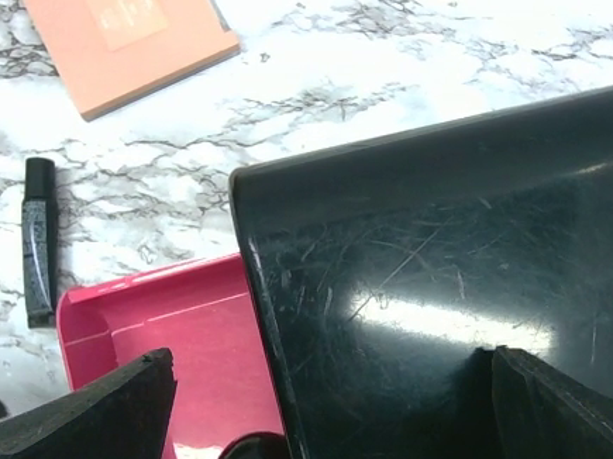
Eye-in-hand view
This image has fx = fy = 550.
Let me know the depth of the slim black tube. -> roughly 31.3cm
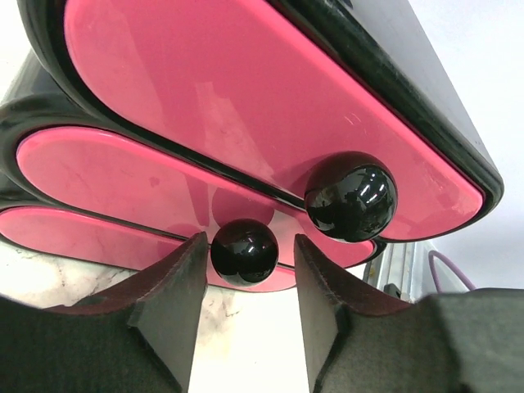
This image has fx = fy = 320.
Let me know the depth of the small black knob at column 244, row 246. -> roughly 13.4cm
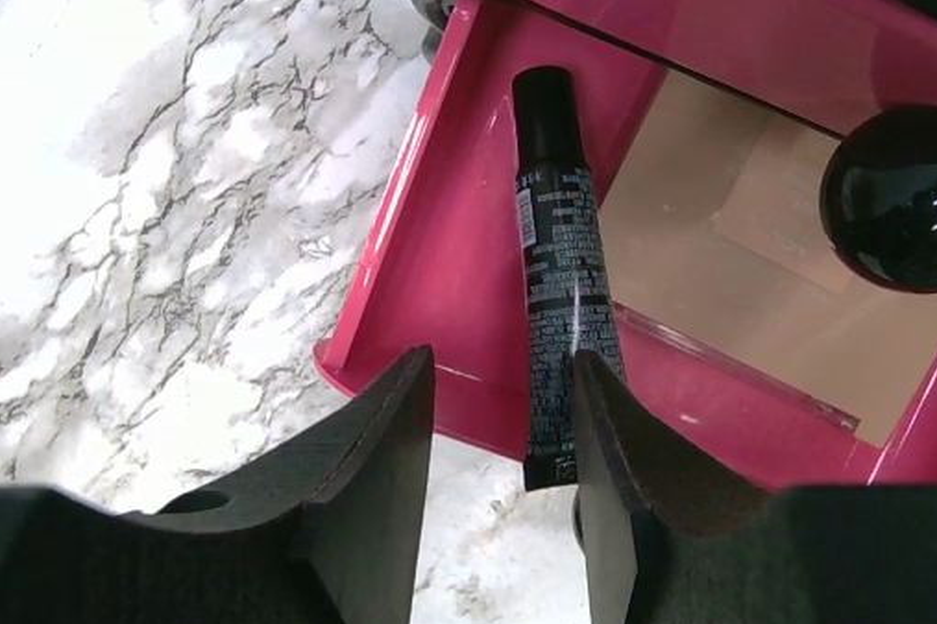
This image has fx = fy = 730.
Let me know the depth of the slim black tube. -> roughly 15.9cm
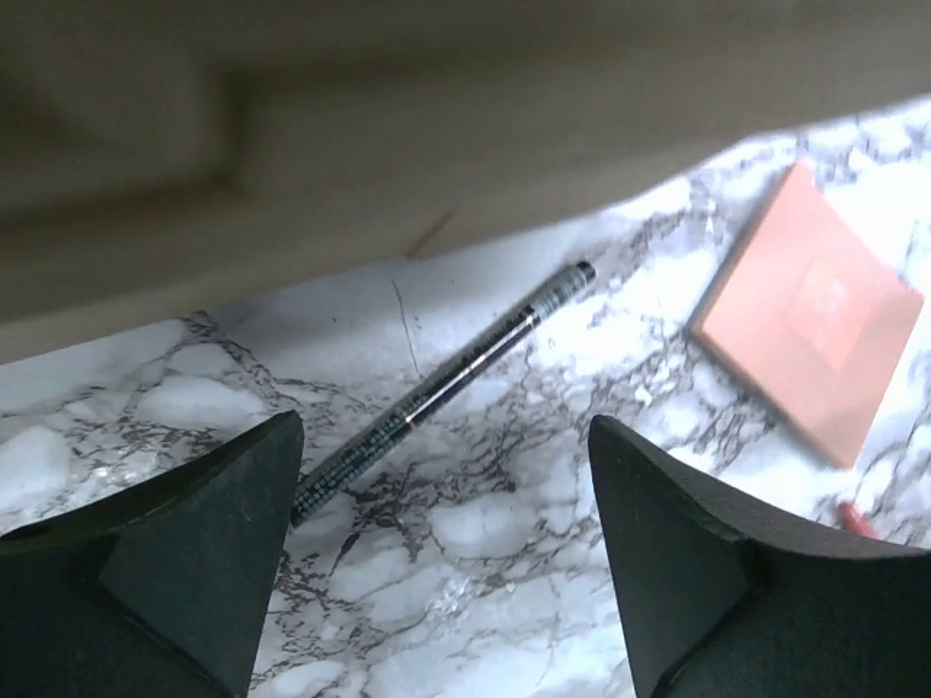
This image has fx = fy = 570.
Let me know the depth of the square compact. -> roughly 25.2cm
